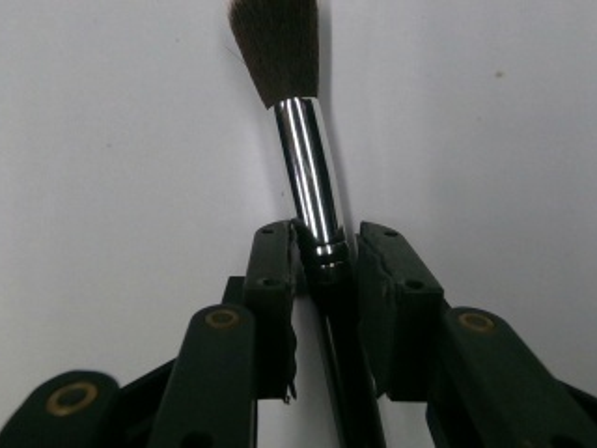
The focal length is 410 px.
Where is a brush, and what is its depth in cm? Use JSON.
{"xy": [273, 23], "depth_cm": 9.2}
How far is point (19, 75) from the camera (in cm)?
11.3
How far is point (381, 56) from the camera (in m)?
0.116
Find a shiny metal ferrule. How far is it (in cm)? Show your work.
Position in the image: (297, 111)
Edges: (294, 100), (330, 269)
Size in pixels = sqrt((330 - 294)^2 + (269 - 100)^2) = 173 px
Actual size ≈ 3.9 cm
Distance = focal length * actual size / size in pixels = 410 * 3.9 / 173 = 9.2 cm
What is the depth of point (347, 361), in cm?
9.0
